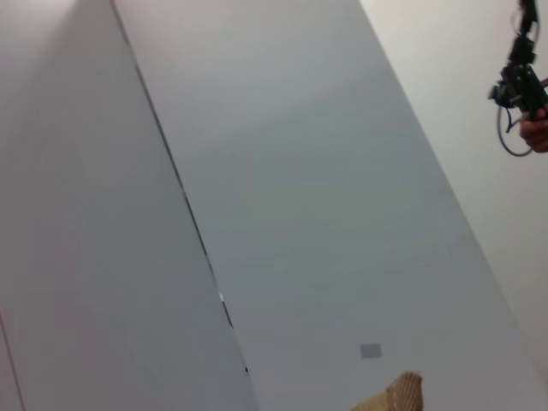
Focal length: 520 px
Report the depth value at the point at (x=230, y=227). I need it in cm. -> 90.8 centimeters
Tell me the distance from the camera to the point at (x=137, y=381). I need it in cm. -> 67.0 centimeters
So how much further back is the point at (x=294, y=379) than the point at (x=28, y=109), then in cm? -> 14.9 centimeters
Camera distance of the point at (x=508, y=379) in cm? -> 73.5 centimeters
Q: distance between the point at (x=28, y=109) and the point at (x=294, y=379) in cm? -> 56.3 centimeters
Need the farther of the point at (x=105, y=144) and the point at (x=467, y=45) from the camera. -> the point at (x=467, y=45)
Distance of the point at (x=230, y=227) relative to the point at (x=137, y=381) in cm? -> 31.9 centimeters
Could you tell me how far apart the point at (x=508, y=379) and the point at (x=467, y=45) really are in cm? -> 114.1 centimeters
